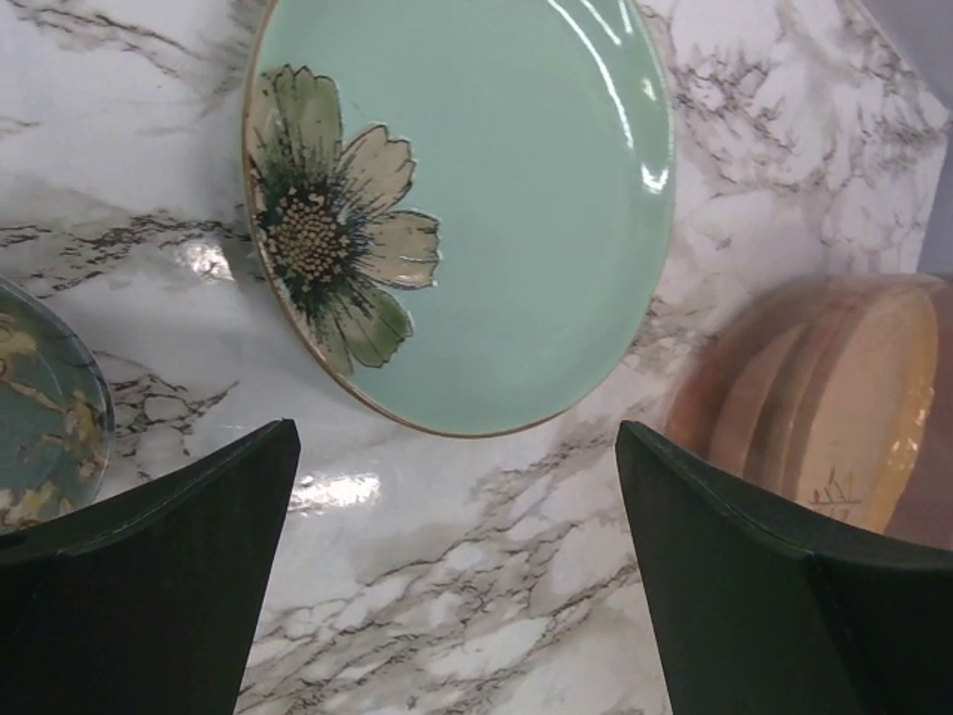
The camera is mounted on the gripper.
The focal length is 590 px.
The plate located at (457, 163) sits 0.122 metres from the gripper's fingertips.
